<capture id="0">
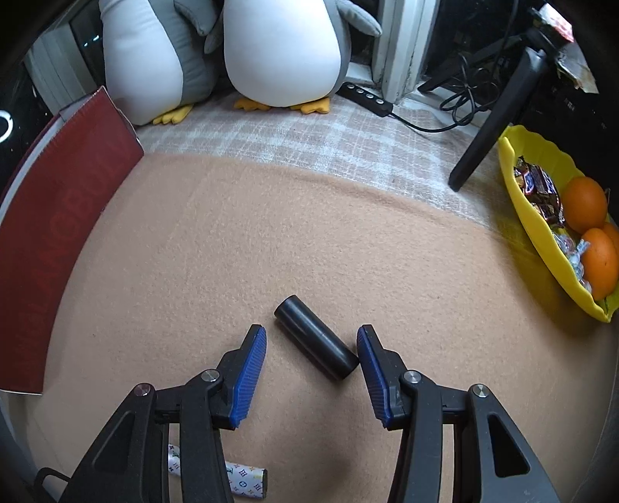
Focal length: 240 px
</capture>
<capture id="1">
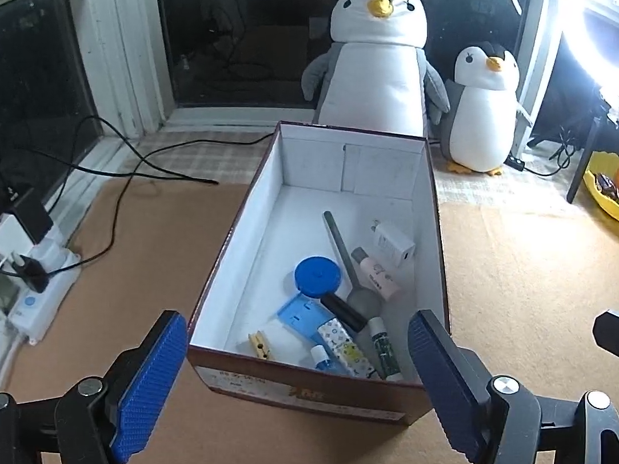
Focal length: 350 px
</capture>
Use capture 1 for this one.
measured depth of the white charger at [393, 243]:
375 mm.
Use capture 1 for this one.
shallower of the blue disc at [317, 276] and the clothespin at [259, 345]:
The clothespin.
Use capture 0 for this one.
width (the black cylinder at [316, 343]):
18 mm.
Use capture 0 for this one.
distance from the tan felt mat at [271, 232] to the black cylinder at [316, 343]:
78 mm.
